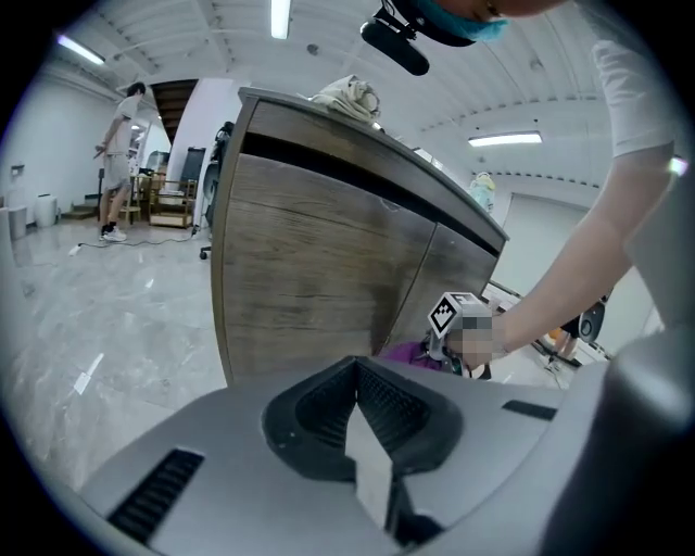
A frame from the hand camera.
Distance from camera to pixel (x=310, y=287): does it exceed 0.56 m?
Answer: Nope
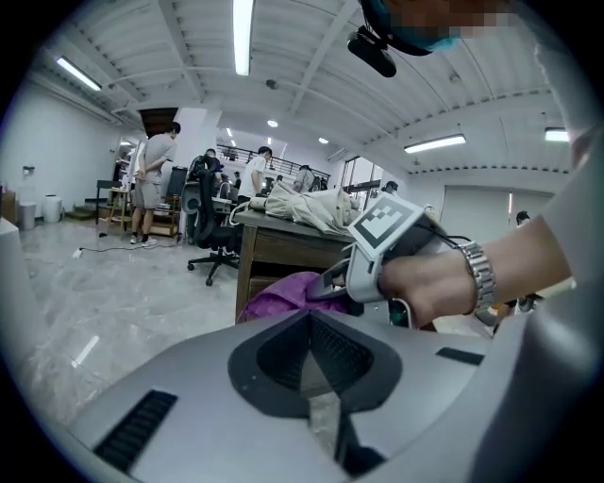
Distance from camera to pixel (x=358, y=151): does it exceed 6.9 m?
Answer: Nope
